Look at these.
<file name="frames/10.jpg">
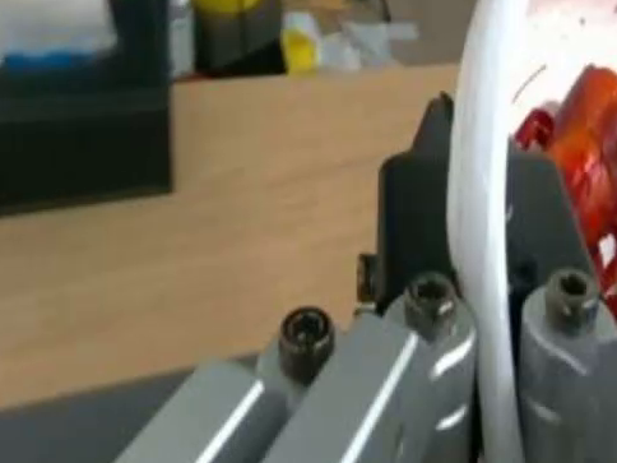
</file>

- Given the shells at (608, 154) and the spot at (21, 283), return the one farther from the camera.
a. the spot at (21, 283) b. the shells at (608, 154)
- a
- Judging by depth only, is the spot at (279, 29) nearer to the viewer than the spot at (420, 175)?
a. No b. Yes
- a
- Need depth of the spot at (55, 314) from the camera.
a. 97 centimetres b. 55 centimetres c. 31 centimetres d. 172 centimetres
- b
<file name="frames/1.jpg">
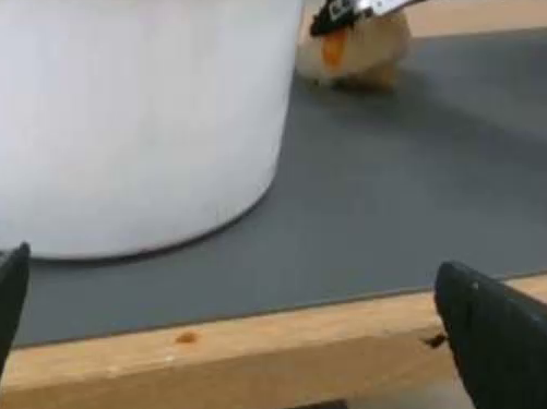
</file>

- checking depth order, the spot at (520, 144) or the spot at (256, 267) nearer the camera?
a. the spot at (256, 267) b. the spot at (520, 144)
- a
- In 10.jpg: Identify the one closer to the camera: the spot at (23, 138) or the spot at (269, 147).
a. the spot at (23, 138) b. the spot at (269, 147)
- a
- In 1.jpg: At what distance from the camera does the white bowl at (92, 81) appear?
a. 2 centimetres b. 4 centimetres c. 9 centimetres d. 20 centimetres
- d
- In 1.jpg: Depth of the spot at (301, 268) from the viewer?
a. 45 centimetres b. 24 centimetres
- b
